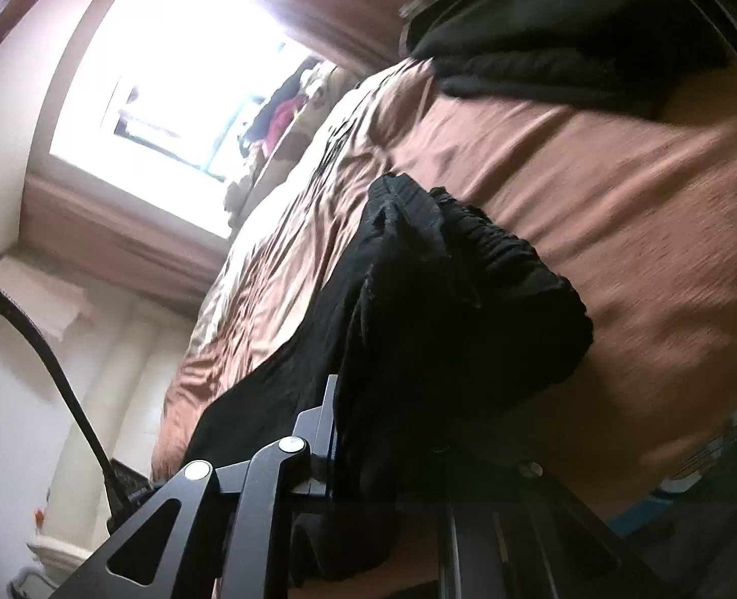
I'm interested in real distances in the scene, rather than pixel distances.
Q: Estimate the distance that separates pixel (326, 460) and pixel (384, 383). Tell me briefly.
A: Close to 31 mm.
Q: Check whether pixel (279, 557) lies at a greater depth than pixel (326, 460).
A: No
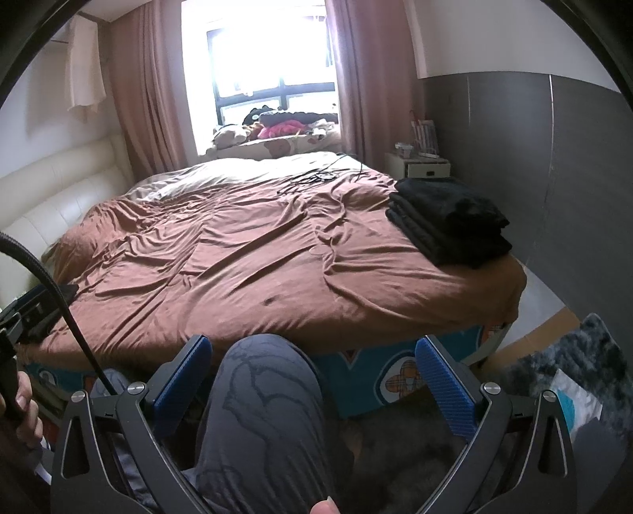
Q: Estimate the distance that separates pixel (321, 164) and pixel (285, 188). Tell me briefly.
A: Close to 387 mm.
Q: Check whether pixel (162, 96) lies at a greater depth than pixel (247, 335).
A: Yes
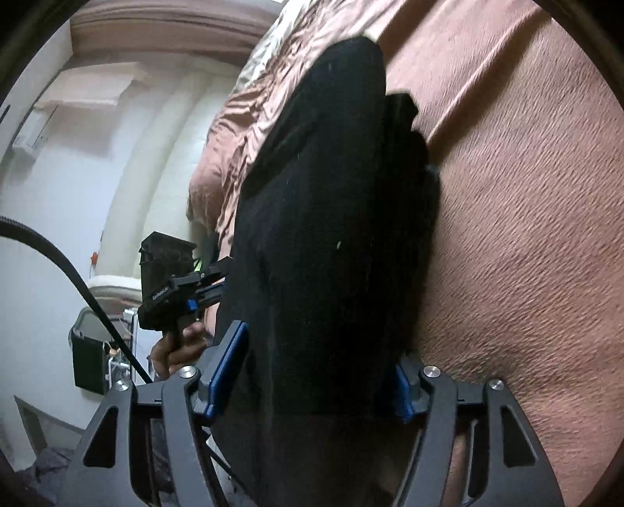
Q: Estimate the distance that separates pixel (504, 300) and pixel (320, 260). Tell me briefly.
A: Close to 76 mm.
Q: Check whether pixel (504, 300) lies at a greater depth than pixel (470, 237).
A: No
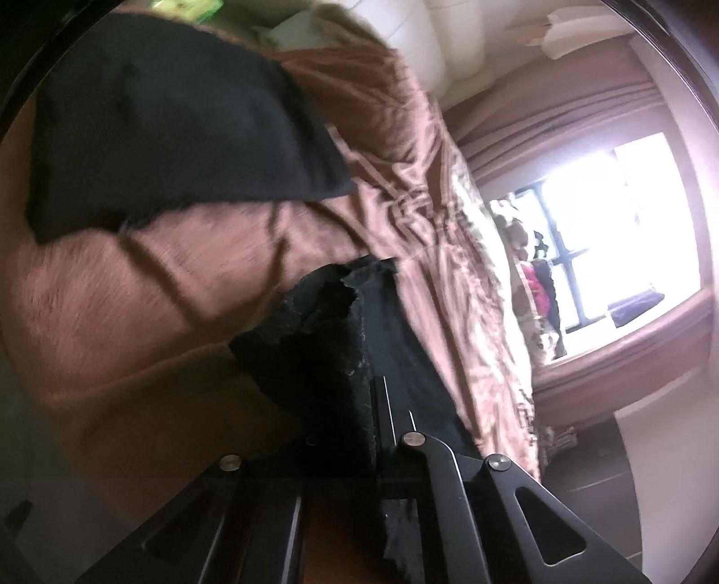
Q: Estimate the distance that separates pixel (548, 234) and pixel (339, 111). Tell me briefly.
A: Close to 2442 mm.
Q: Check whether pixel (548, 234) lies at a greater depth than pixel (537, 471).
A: Yes
